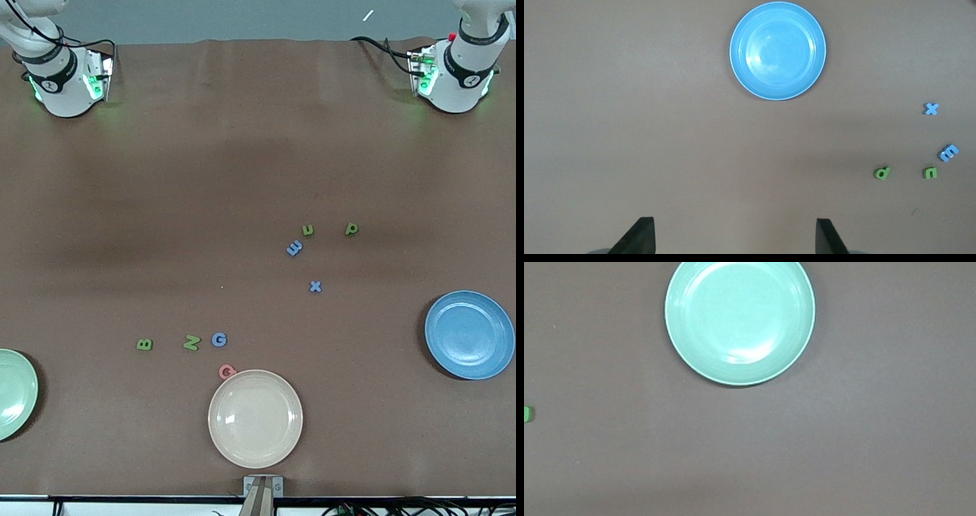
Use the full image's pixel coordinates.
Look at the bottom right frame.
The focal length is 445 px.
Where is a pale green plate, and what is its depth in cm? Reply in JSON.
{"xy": [739, 310], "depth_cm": 59.7}
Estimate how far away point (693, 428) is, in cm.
61.1
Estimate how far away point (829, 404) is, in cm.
60.9
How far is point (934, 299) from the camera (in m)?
0.600
